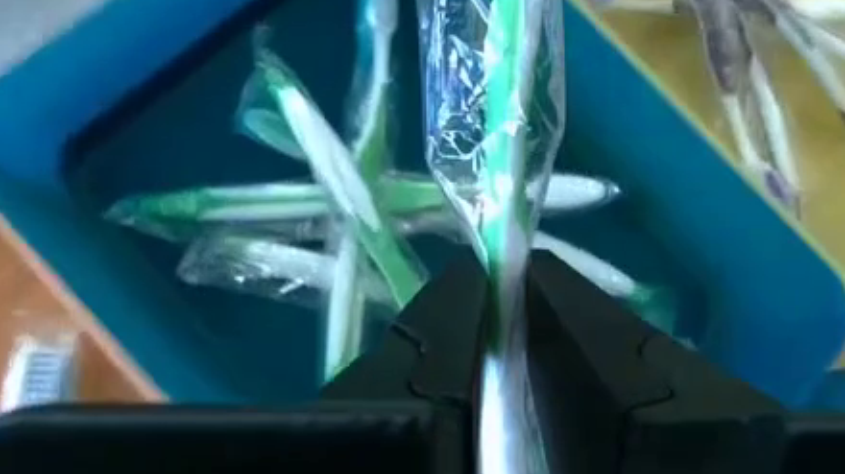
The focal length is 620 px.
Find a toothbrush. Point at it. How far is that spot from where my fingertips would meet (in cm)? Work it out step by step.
Where the fingertips would meet: at (503, 288), depth: about 11.0 cm
Toothbrush: at (39, 382), depth: about 20.2 cm
Ahead = object depth - fingertip depth = 20.2 - 11.0 = 9.2 cm
Right of the fingertips: about -14.4 cm
Down from the fingertips: about 4.8 cm
Straight-line distance = sqrt(ahead^2 + right^2 + down^2) = sqrt(9.2^2 + (-14.4)^2 + 4.8^2) = 17.7 cm
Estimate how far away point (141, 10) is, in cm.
21.2
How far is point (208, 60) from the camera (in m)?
0.258
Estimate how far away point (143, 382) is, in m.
0.179
